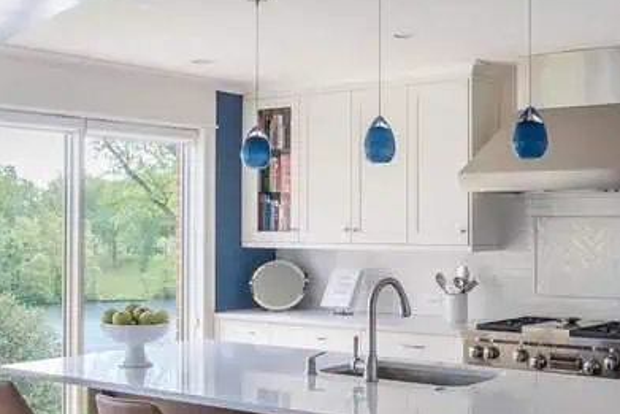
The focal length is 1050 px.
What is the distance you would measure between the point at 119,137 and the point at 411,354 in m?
2.16

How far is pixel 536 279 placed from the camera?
6.10 m

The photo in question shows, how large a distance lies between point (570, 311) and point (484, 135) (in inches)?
44.5

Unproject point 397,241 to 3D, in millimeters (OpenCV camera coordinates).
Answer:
(527, 211, 6302)

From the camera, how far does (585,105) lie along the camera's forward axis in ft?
18.0

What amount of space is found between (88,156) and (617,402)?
3796 mm

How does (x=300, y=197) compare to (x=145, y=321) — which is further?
(x=300, y=197)

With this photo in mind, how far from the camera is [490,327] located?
565 centimetres

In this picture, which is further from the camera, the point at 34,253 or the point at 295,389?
the point at 34,253

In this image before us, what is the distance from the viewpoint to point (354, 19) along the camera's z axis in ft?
16.0

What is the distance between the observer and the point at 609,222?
581 centimetres

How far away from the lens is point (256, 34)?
5274 millimetres

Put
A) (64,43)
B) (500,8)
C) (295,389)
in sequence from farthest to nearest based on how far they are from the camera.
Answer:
(64,43), (500,8), (295,389)

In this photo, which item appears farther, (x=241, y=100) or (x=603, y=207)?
(x=241, y=100)

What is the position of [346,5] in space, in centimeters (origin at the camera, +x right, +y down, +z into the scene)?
(16, -86, 460)

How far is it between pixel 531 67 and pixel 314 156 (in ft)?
5.23

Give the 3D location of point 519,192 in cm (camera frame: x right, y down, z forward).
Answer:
(122, -8, 608)

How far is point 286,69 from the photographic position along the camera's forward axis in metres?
6.32

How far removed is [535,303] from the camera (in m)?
6.11

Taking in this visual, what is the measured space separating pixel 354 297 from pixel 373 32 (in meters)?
2.19

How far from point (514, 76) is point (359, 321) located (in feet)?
5.62

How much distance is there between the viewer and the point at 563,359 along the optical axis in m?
5.16

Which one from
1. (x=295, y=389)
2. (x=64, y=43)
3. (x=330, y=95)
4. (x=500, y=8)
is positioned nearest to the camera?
(x=295, y=389)
